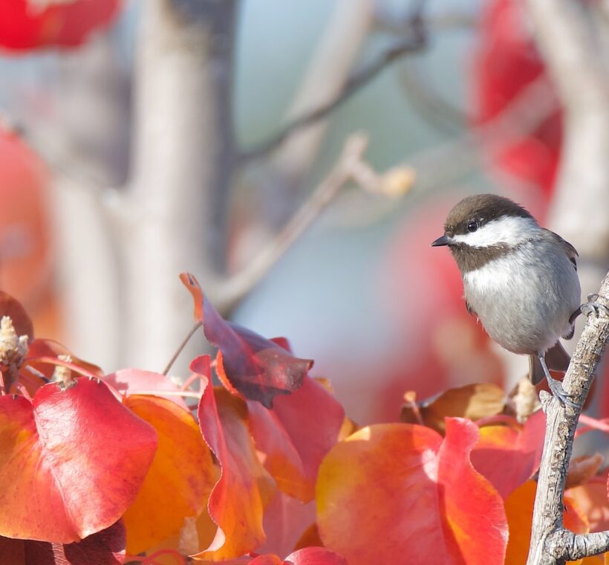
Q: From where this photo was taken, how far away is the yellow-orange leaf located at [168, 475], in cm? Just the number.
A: 53.7
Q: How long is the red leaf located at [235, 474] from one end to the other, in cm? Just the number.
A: 7.7
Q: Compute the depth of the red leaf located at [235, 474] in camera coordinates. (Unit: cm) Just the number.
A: 53.0
